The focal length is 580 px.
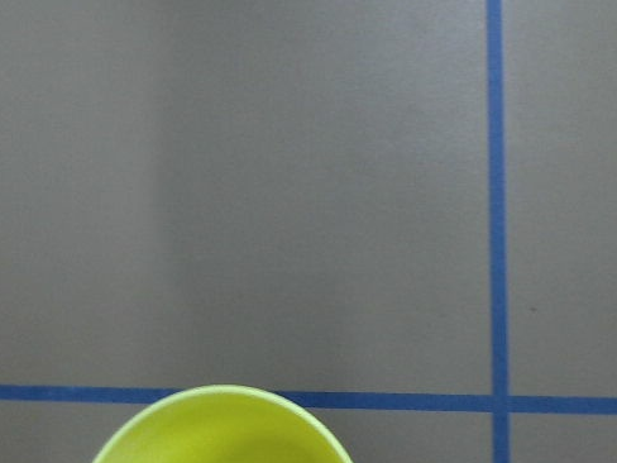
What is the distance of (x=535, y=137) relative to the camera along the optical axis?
36.3 cm

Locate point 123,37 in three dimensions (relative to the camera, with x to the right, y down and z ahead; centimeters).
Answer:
(-13.3, -14.0, 41.6)

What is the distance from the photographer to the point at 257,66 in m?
0.40

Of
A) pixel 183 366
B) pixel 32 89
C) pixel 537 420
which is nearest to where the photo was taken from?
pixel 537 420

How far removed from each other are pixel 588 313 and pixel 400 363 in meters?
0.12

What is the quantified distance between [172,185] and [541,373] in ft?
0.86

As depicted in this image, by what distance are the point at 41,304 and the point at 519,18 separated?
370mm

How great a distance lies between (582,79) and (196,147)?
0.834ft

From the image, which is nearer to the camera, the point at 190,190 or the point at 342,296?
the point at 342,296

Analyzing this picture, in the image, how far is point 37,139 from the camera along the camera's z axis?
41.4 centimetres

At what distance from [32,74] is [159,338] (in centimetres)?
21.6

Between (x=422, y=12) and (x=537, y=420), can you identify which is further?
(x=422, y=12)

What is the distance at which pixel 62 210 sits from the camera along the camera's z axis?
0.40 m

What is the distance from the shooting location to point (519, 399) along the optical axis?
1.130 ft

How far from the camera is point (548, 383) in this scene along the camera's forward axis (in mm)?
343

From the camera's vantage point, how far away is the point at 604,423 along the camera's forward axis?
0.34 metres

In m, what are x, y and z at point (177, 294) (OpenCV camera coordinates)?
(-0.085, 0.041, 0.384)

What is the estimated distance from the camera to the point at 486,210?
1.187ft

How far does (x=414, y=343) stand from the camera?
35.7 cm

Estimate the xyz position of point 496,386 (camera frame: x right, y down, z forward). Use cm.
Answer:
(11.1, 9.2, 34.7)

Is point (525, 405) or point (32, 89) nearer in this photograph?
point (525, 405)

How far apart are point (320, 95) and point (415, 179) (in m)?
0.09

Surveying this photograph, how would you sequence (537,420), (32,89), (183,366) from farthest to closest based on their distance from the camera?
(32,89) → (183,366) → (537,420)
